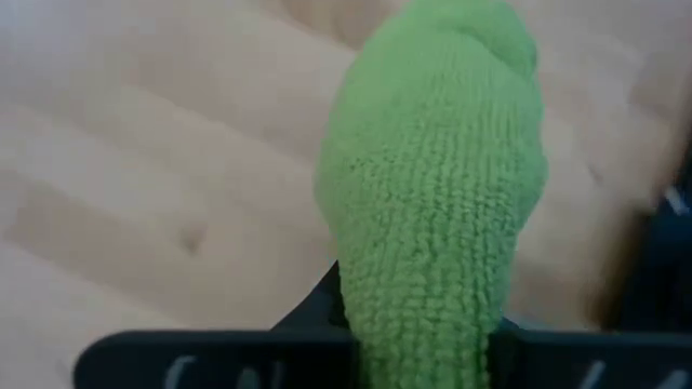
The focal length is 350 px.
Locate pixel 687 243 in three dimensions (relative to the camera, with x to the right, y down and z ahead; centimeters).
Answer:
(24.5, 3.5, 24.9)

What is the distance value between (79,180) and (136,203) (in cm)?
4.9

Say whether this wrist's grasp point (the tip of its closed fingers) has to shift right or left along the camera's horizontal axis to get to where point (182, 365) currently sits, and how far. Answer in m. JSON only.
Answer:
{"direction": "left", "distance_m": 0.027}

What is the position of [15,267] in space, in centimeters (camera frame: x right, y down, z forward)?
(-24.4, 5.3, 25.7)

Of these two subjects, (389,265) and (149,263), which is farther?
(149,263)

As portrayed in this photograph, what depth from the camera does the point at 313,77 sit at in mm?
270

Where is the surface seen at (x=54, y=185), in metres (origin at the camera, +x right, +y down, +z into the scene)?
(-0.221, -0.008, 0.264)

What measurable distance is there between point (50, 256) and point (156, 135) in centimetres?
11.8

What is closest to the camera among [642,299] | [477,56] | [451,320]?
[451,320]

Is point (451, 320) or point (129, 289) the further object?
point (129, 289)

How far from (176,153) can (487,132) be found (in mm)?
243

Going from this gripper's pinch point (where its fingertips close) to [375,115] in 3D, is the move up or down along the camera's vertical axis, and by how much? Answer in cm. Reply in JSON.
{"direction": "up", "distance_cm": 3.9}

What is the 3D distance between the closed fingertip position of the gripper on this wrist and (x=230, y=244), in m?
0.176

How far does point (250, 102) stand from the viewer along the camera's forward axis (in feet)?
0.879

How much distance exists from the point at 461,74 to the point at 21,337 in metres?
0.338

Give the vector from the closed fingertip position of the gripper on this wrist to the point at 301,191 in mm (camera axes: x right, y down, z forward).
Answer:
(-43, -21, 151)

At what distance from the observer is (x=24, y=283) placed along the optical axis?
0.256 meters

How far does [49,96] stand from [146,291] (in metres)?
0.171

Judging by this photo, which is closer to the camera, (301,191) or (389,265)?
(389,265)

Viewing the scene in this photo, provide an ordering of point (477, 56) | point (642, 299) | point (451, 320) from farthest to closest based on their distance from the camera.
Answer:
point (642, 299)
point (477, 56)
point (451, 320)

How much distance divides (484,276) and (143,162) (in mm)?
271

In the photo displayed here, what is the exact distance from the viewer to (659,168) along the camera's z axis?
0.260m

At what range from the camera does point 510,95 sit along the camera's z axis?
9.5 centimetres

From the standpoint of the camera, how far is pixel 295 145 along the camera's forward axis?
0.867 ft

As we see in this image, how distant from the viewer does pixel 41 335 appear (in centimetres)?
25.2

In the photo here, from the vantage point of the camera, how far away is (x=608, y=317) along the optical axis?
0.816 ft

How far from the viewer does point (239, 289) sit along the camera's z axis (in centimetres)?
25.4
